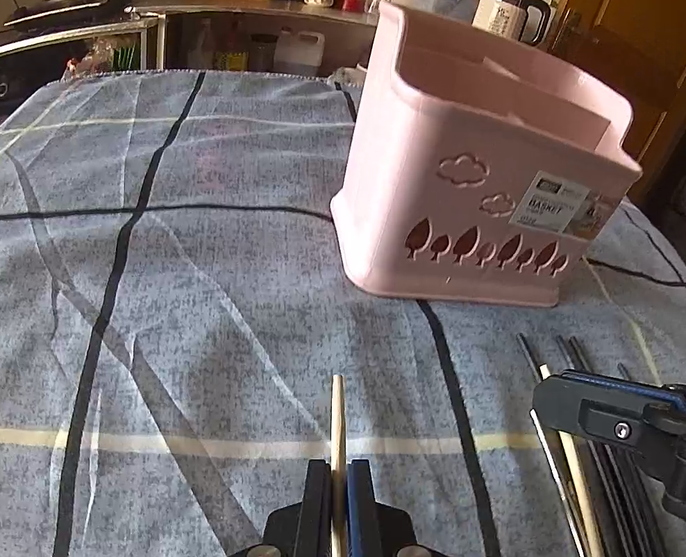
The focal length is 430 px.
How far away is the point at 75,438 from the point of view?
132 mm

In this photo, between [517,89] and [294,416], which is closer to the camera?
[294,416]

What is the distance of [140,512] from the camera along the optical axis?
0.391ft

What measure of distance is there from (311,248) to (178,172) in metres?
0.115

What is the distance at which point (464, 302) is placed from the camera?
0.783 ft

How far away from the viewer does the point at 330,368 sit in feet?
0.597

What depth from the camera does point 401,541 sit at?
79mm

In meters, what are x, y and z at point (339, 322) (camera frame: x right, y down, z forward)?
(-0.001, 0.021, 0.201)

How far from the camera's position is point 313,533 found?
7.8 centimetres

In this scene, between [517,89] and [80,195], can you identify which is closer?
[517,89]

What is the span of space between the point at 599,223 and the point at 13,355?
311mm

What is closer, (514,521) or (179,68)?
(514,521)

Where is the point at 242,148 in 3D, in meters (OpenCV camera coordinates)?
(-0.075, -0.102, 0.312)

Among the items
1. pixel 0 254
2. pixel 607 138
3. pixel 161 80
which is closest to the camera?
pixel 0 254

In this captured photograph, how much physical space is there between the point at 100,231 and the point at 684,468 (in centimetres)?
27.5

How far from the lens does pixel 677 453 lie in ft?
0.236

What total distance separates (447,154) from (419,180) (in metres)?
0.018

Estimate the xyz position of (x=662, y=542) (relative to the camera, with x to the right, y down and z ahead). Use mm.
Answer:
(170, 126, 143)

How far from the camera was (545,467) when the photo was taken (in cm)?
16.5

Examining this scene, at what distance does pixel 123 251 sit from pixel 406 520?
195mm

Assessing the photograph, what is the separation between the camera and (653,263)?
0.355 metres

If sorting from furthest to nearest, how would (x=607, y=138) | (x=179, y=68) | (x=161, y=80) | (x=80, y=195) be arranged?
(x=179, y=68) > (x=161, y=80) > (x=80, y=195) > (x=607, y=138)

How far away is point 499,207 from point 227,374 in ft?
0.492
